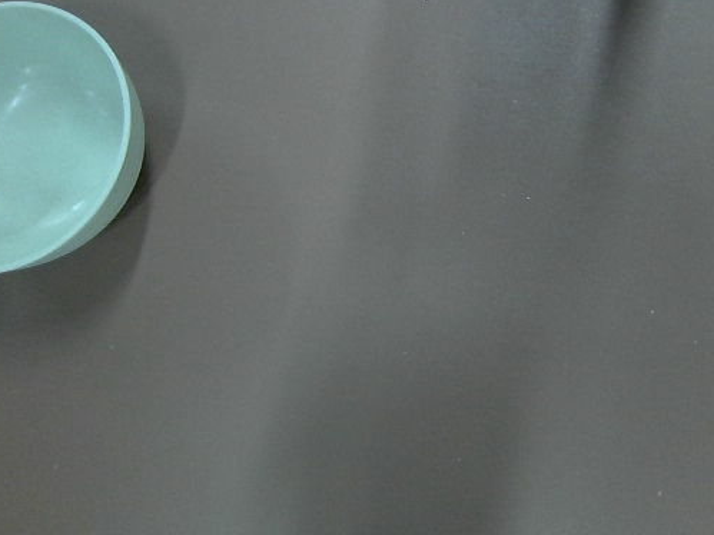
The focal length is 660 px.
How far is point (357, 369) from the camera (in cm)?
33.3
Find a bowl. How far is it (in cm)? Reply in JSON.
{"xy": [49, 105], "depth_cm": 36.6}
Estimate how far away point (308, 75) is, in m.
0.365
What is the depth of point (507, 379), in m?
0.326
